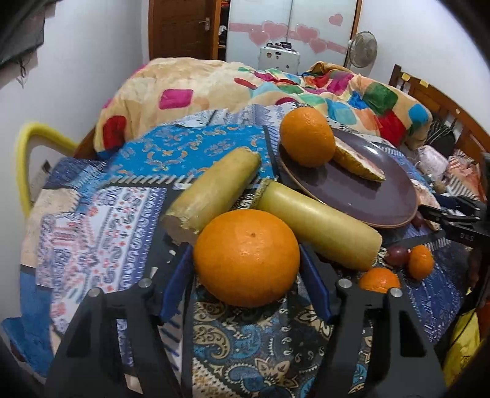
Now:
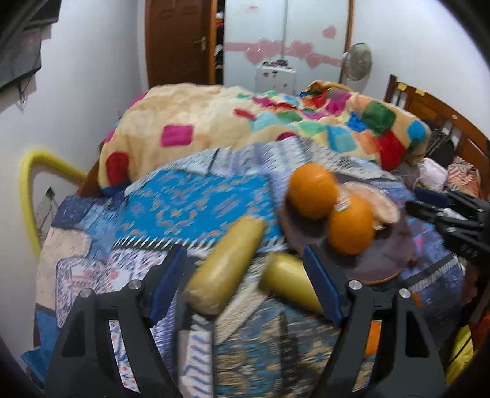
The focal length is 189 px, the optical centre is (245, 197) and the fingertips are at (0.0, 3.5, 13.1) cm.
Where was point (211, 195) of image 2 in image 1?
[205, 138]
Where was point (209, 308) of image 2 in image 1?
[190, 234]
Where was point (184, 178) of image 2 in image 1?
[180, 129]
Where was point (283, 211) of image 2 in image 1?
[278, 154]
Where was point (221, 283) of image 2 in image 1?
[205, 206]
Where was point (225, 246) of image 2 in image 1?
[213, 172]
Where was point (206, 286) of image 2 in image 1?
[188, 208]
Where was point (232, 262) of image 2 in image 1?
[219, 186]
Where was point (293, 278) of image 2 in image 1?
[288, 203]
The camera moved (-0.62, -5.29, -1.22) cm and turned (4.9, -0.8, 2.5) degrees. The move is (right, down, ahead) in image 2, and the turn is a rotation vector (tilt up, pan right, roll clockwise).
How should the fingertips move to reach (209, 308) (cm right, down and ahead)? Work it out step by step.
In image 1: (190, 234)
Lens distortion: too large to triangulate
Depth by eye ≈ 13.3 cm
Right of the camera ≈ -3.0 cm
Down from the camera ≈ 9.1 cm
From the fingertips = (right, down, depth) − fingertips = (-3.0, 9.1, 13.3) − (0.0, 3.5, 13.1) = (-3.0, 5.6, 0.2) cm
Would closing now pinch that exact spot? no
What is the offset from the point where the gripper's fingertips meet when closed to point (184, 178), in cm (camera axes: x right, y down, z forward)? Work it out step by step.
In image 1: (180, 129)
Lens distortion: too large to triangulate
Depth by eye ≈ 35.7 cm
Right of the camera ≈ -12.0 cm
Down from the camera ≈ -3.8 cm
From the fingertips = (right, down, depth) − fingertips = (-12.0, -3.8, 35.7) − (0.0, 3.5, 13.1) = (-12.0, -7.3, 22.6) cm
Would closing now pinch that exact spot? no
